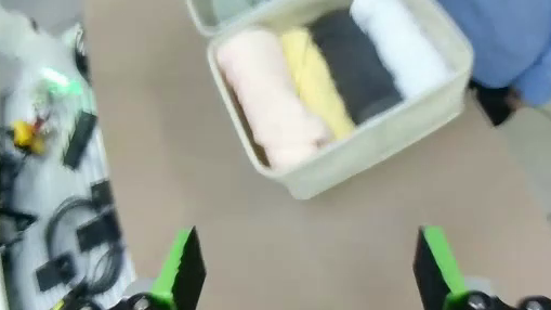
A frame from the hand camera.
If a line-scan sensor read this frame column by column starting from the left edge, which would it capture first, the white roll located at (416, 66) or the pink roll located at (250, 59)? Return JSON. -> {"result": "the pink roll"}
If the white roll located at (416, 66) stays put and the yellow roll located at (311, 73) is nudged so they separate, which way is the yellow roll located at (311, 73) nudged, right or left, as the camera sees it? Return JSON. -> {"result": "left"}
